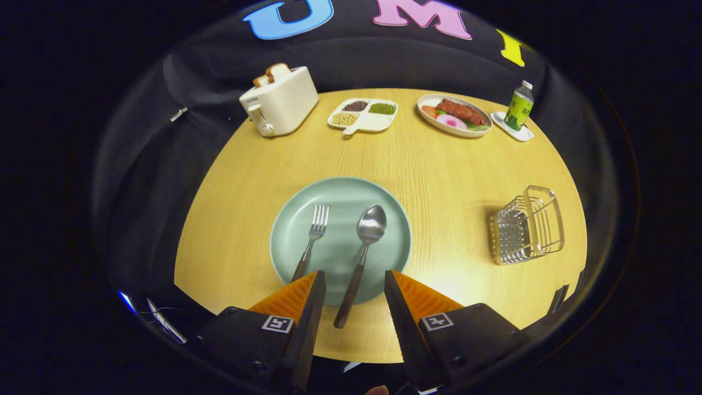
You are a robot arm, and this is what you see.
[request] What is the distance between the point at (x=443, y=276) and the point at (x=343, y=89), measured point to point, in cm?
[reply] Roughly 70.9 cm.
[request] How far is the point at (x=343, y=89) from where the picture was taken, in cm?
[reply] Roughly 53.8 cm.
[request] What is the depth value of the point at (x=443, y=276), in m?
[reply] Roughly 0.208 m.
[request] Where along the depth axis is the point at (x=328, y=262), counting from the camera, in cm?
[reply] Roughly 24.0 cm.
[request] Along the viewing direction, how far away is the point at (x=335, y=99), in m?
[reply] Roughly 0.508 m.
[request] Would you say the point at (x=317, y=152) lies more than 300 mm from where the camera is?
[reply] Yes.
